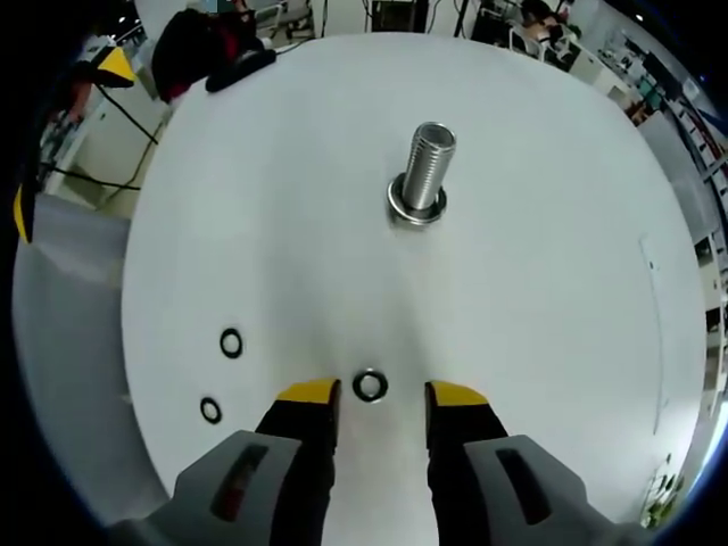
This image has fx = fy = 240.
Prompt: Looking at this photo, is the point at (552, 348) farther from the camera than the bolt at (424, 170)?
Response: yes

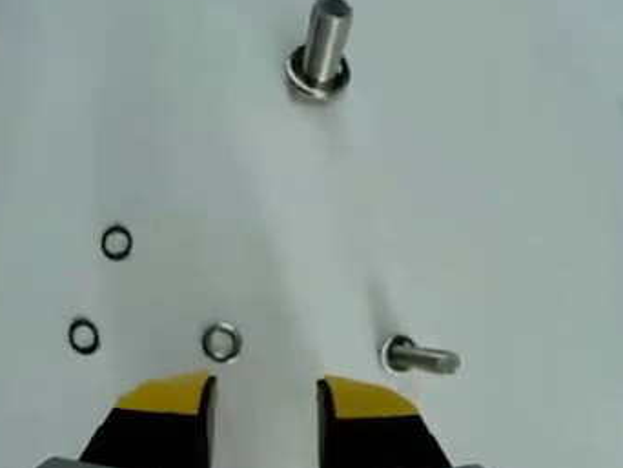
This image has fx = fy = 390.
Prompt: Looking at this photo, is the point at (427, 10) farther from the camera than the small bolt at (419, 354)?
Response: yes

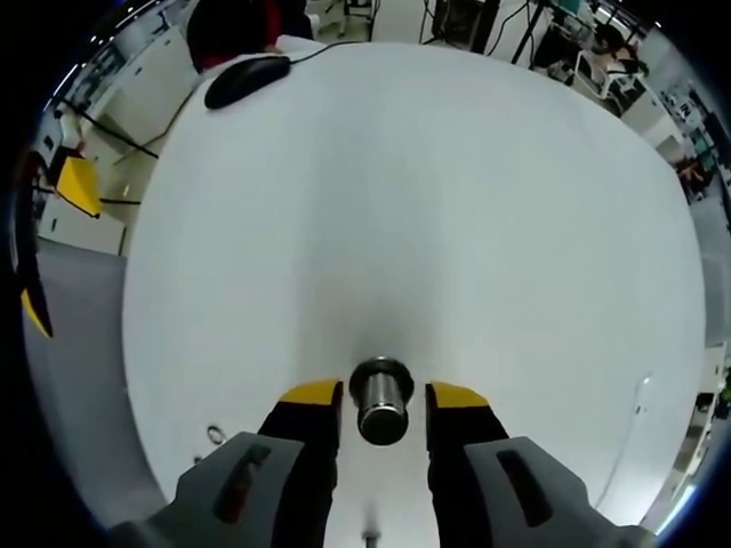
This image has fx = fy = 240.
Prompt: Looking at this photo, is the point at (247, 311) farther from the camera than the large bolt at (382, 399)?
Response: yes

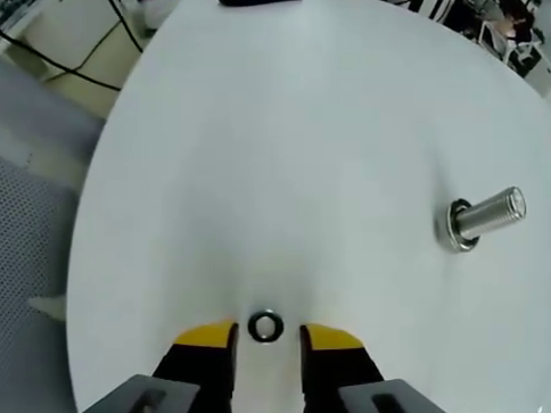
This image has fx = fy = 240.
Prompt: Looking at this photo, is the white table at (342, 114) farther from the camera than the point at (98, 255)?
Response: yes

